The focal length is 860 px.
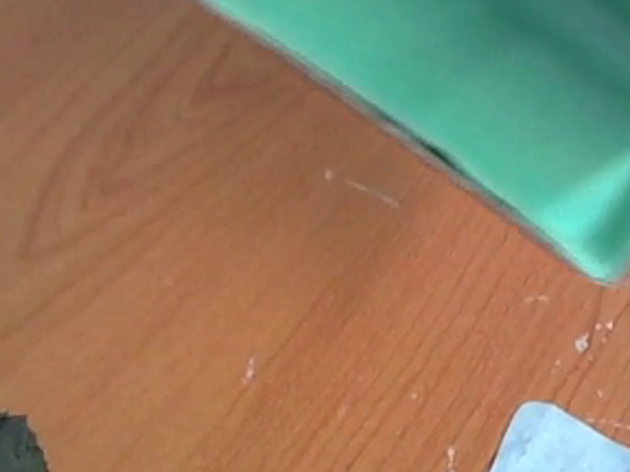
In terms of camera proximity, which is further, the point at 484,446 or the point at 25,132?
the point at 25,132

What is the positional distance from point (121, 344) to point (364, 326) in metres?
0.086

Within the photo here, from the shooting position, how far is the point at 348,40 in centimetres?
22.4

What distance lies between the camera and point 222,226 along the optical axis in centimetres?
33.9

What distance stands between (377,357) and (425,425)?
3.0 cm

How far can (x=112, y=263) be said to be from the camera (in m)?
0.324

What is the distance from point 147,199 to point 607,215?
0.571 ft

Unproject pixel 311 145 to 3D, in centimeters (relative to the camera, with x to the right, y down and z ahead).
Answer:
(-0.1, -3.9, 36.5)

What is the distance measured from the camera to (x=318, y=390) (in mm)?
314

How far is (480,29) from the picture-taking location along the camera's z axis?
0.227m

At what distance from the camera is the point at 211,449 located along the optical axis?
299mm

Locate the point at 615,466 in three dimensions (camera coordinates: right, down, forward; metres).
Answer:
(0.113, 0.087, 0.318)

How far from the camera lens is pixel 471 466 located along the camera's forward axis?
310mm

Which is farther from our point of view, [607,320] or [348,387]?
[607,320]

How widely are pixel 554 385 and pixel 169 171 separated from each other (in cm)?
17.2

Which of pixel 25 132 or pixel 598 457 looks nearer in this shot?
pixel 598 457

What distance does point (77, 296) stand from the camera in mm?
316

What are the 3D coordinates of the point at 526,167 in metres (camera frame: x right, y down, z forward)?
(0.061, -0.020, 0.243)

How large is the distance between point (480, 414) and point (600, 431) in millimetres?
49

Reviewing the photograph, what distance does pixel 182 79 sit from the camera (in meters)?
0.369

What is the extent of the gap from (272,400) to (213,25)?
0.173 m
